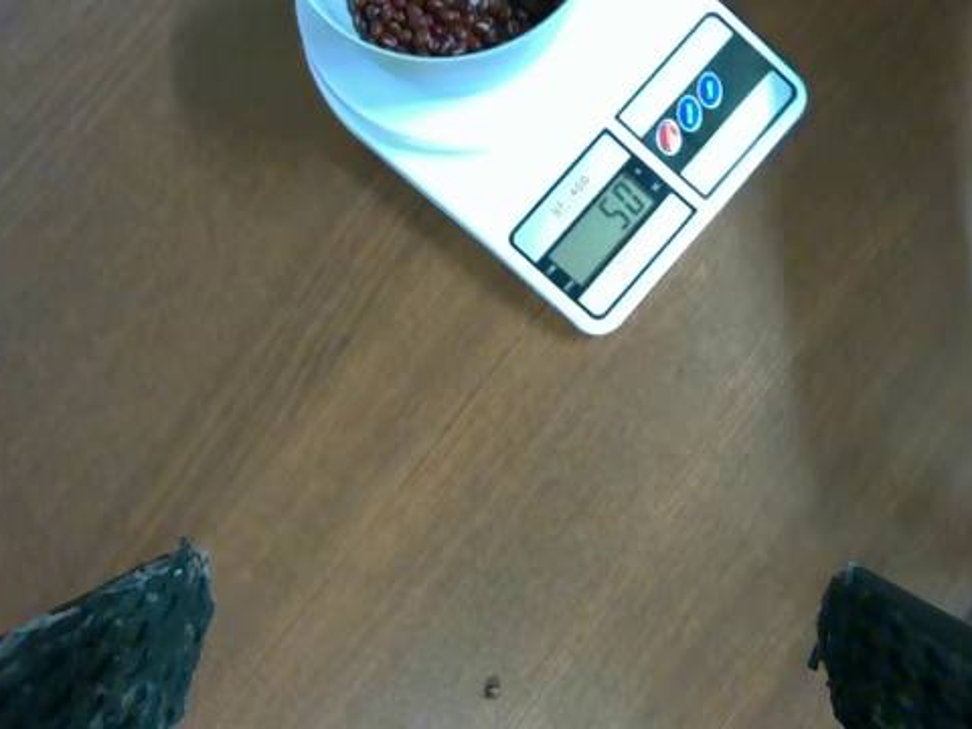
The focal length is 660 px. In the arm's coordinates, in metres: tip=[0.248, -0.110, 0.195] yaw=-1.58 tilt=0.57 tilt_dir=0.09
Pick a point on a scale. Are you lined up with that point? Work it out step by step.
Scale: at (586, 160)
Going straight down, the gripper lands at: (550, 492)
Offset right in the image ≈ 0.016 m
Offset up in the image ≈ 0.146 m
Image right, in the arm's axes = (cos(yaw), sin(yaw)) = (cos(-1.58), sin(-1.58)) = (-0.009, -1.000)
Image up, in the arm's axes = (-sin(yaw), cos(yaw)) = (1.000, -0.009)
Move = offset right × image right + offset up × image up = 0.016 × (-0.009, -1.000) + 0.146 × (1.000, -0.009) = (0.146, -0.017) m
Target = tip + move = (0.248, -0.110) + (0.146, -0.017) = (0.394, -0.127) m
Distance to move = √(0.146² + (-0.017)²) = 0.147 m
Lined up (within 0.02 m)? 0.147 ≥ 0.02, so no
